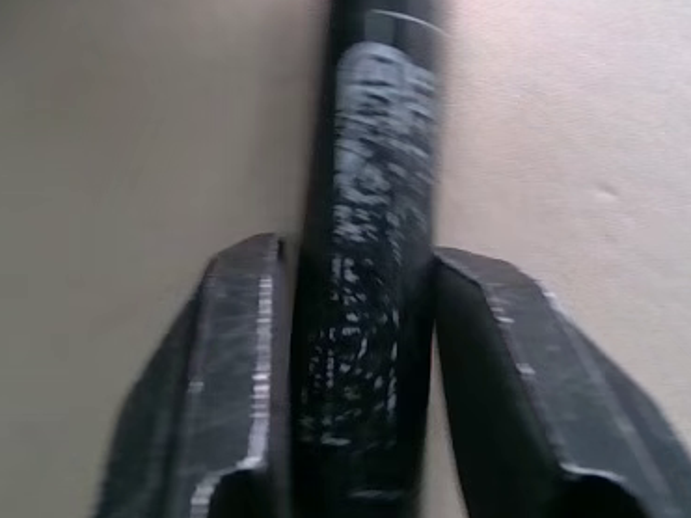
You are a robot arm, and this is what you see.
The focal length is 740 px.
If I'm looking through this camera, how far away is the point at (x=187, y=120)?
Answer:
approximately 10.6 cm
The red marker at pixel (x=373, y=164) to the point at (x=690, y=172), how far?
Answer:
approximately 5.5 cm
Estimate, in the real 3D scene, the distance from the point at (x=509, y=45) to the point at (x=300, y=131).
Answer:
approximately 3.6 cm
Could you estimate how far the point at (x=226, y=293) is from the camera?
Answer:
approximately 8.1 cm
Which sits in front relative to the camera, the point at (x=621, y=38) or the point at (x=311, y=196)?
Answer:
the point at (x=311, y=196)
